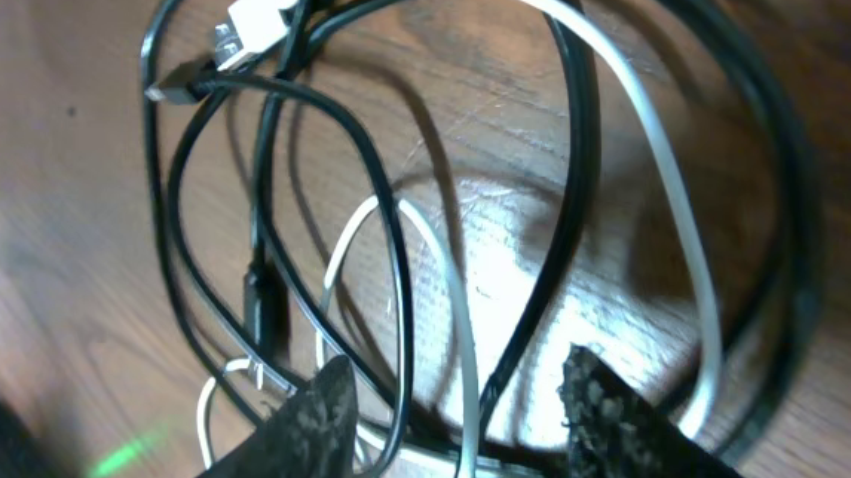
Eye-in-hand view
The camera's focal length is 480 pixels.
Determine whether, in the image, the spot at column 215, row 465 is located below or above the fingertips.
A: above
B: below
B: below
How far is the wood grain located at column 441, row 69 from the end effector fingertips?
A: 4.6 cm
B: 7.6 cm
B: 7.6 cm
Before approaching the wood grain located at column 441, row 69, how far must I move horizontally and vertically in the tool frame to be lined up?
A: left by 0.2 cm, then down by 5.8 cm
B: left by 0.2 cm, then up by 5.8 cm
B: left by 0.2 cm, then up by 5.8 cm
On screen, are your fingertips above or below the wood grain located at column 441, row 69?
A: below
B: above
A: below
